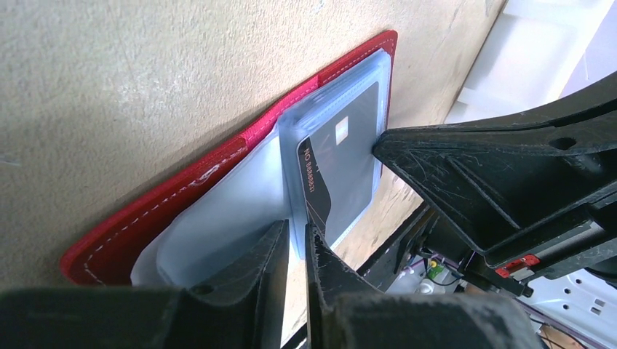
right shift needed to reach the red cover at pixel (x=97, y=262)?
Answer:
Nope.
